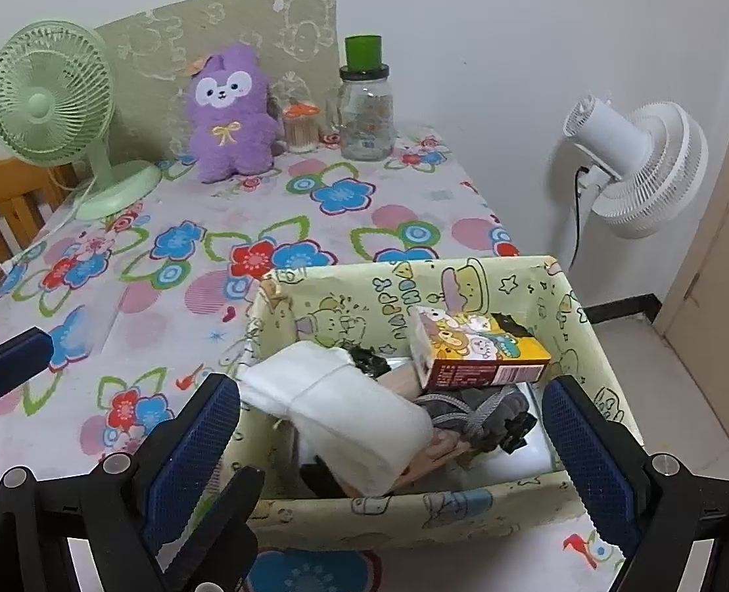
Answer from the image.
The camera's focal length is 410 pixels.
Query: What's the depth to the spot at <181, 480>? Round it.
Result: 3 inches
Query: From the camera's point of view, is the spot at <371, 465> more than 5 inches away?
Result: Yes
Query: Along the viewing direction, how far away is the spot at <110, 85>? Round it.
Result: 16 inches
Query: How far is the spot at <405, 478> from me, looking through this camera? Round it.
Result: 8 inches
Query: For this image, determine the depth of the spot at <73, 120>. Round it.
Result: 16 inches
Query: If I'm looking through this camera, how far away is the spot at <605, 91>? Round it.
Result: 26 inches
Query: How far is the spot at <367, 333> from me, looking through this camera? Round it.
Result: 11 inches
